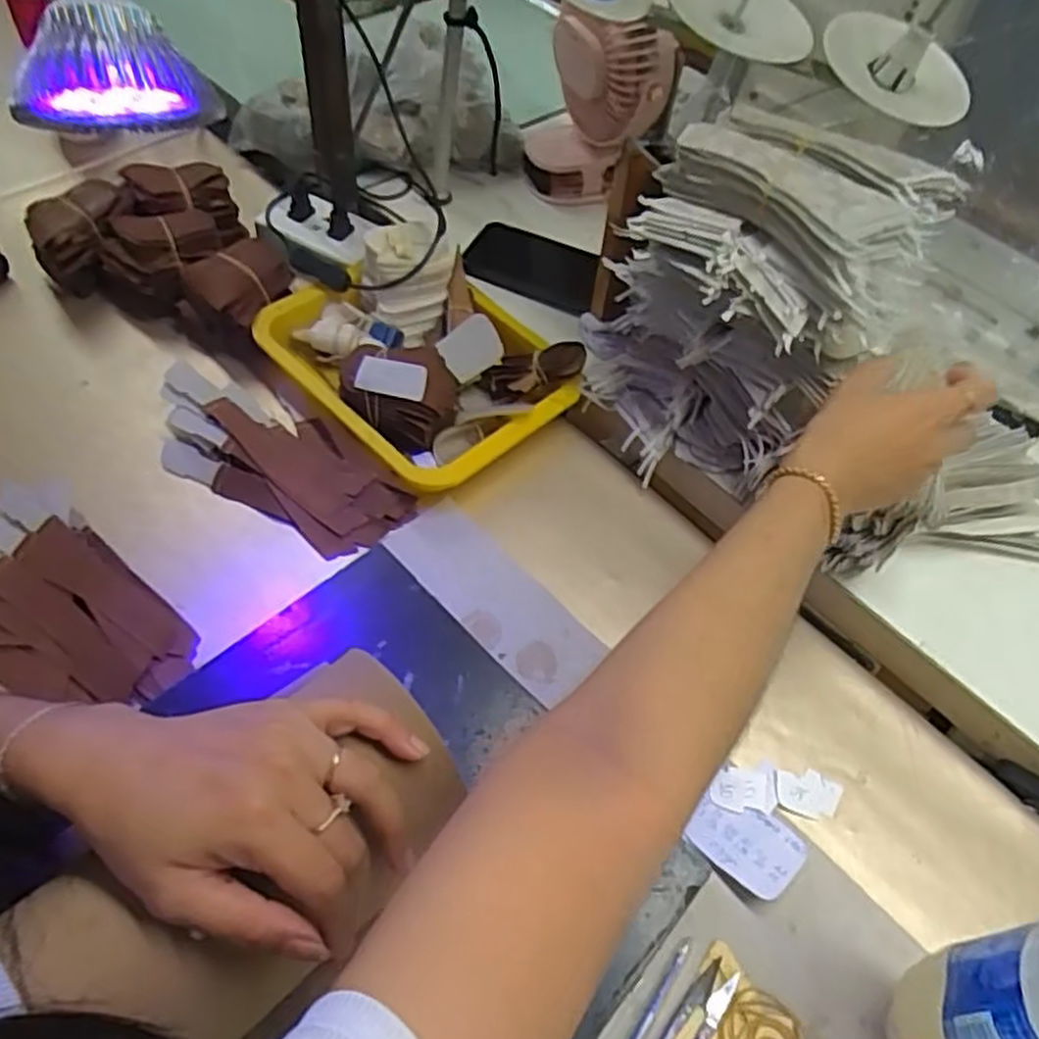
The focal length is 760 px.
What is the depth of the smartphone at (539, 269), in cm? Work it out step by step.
Opposite edges: (464, 249), (593, 293)
Real span parallel to the image plane ≈ 13.4 cm
Span in the image = √((593 - 464)² + (293 - 249)²) = 136 px
Distance from the camera = focal length × real span / span in the image = 760 × 13.4 / 136 = 74.9 cm
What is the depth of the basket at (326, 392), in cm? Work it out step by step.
Opposite edges: (300, 288), (493, 464)
Real span parallel to the image plane ≈ 22.9 cm
Span in the image = √((493 - 300)² + (464 - 288)²) = 261 px
Distance from the camera = focal length × real span / span in the image = 760 × 22.9 / 261 = 66.7 cm
